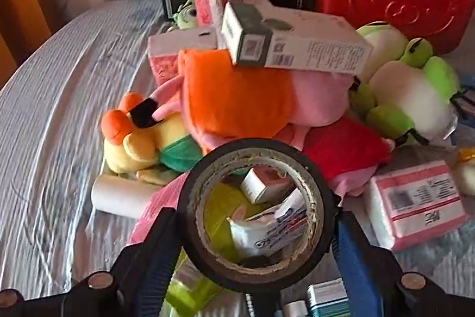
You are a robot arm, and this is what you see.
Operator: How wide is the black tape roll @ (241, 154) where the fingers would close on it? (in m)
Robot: 0.056m.
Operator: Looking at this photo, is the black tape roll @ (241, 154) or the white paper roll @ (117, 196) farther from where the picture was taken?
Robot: The white paper roll.
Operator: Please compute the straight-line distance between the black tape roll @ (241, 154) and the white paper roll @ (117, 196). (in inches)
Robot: 11.8in.
